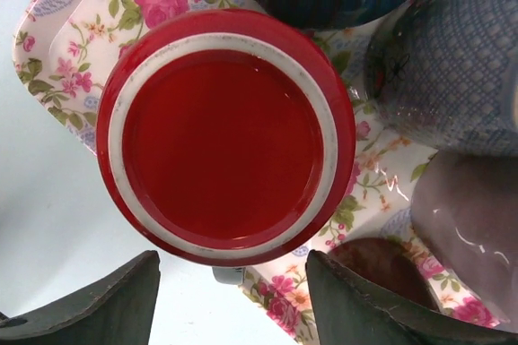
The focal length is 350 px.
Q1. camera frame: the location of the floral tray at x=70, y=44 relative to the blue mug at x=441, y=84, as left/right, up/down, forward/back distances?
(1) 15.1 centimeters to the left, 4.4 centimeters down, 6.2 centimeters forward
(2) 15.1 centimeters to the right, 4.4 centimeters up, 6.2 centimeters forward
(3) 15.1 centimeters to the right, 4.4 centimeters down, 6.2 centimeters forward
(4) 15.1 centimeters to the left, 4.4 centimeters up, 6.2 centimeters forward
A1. 4

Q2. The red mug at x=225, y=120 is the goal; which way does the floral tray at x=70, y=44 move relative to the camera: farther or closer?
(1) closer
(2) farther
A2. 1

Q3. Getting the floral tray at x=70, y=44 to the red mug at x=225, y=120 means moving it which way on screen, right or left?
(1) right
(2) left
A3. 1

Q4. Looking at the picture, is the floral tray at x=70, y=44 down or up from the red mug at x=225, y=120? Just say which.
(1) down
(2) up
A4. 2

